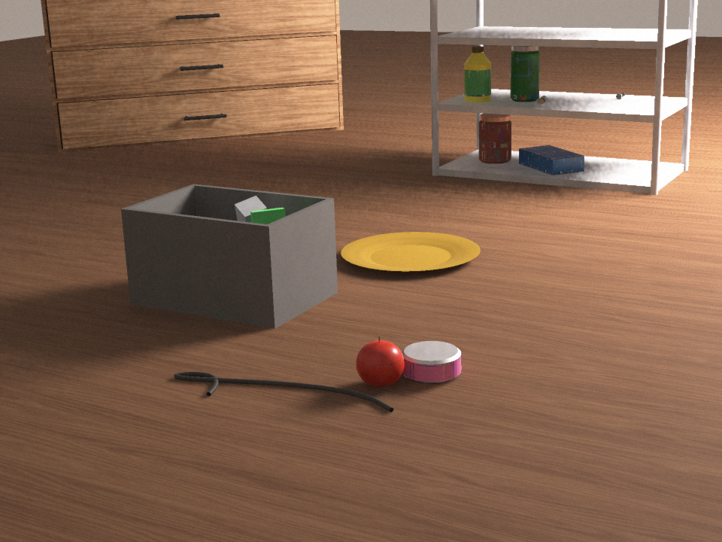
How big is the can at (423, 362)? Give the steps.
True size ≈ 7.9 cm
Endpoints: (404, 362), (460, 362)
Size in the image = 460 − 404 = 56 px
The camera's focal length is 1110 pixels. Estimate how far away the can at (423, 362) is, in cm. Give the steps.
Distance = focal length × true size / size in the image = 1110 × 7.9 / 56 = 156.6 cm
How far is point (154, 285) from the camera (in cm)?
188.3
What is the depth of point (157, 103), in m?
3.314
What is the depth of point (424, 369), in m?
1.537
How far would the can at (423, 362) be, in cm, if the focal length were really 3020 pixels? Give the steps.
Distance = focal length × true size / size in the image = 3020 × 7.9 / 56 = 426.0 cm
